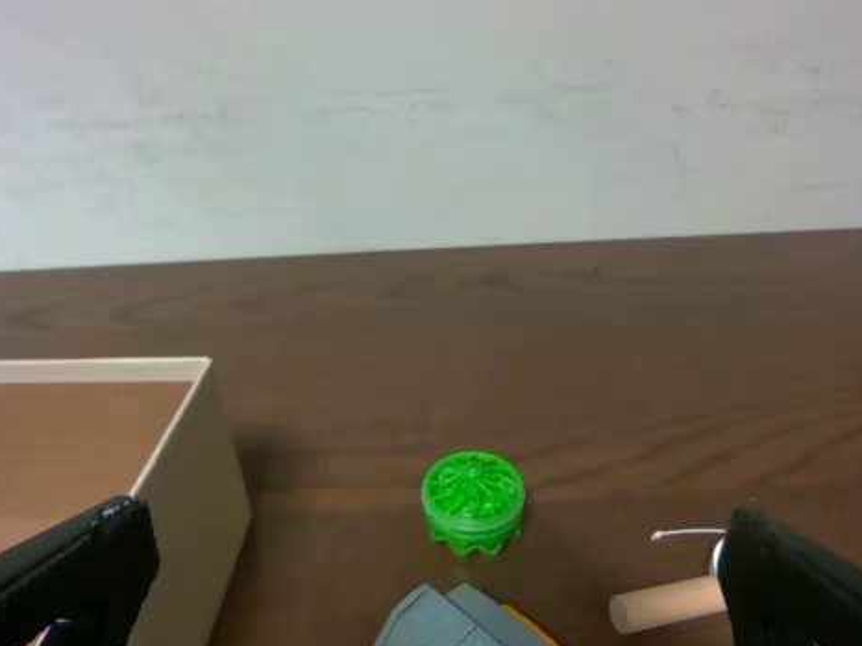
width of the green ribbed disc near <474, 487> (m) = 0.049
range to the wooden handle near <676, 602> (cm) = 25.3
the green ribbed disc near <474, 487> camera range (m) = 0.297
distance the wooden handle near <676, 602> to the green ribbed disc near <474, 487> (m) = 0.101
